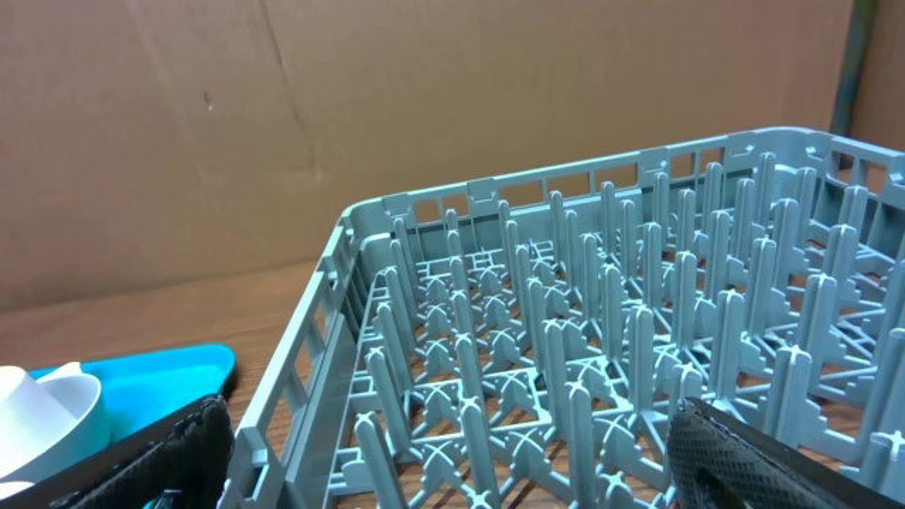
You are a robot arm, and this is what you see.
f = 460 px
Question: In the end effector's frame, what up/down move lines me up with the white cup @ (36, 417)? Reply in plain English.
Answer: Go 17.6 cm down.

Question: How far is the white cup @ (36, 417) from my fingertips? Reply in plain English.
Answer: 39.1 cm, roughly.

